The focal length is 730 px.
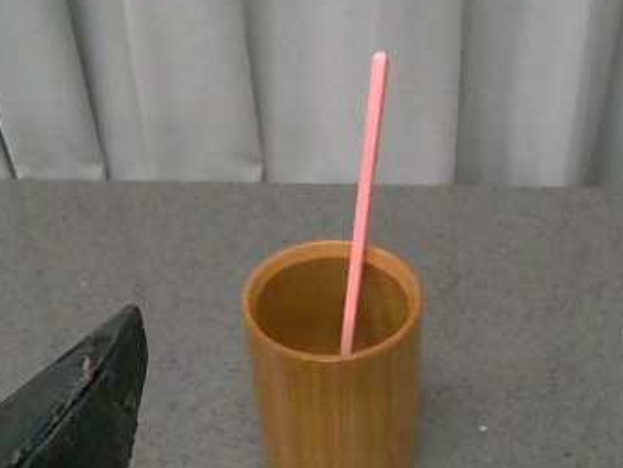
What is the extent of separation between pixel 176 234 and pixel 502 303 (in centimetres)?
26.4

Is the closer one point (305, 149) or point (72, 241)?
point (72, 241)

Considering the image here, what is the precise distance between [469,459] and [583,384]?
9.5 centimetres

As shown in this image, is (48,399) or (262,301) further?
(262,301)

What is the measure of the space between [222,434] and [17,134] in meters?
0.354

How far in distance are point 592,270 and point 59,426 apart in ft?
1.711

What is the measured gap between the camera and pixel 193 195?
64.6 centimetres

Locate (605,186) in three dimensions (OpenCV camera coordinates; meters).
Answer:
(0.290, -0.047, 0.697)

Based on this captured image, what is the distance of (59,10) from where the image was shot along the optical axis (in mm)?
586

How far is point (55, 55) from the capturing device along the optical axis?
602 mm

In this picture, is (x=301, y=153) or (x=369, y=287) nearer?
(x=369, y=287)

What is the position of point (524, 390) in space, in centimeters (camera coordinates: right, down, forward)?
(13.3, 9.6, 45.5)

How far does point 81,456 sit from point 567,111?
58.0cm

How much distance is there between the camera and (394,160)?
64.0cm

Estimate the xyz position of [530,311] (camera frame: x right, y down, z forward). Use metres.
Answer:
(0.155, 0.054, 0.512)

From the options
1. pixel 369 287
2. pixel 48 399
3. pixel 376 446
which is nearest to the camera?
pixel 48 399

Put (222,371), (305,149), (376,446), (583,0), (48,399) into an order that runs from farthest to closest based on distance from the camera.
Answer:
(305,149), (583,0), (222,371), (376,446), (48,399)

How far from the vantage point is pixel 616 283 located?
0.531 metres

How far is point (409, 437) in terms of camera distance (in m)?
0.368

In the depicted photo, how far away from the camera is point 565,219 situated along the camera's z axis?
1.962 feet

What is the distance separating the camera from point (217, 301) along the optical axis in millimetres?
537

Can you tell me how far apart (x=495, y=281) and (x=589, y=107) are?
19.2 cm

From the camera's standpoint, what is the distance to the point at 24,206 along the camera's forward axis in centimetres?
64.5
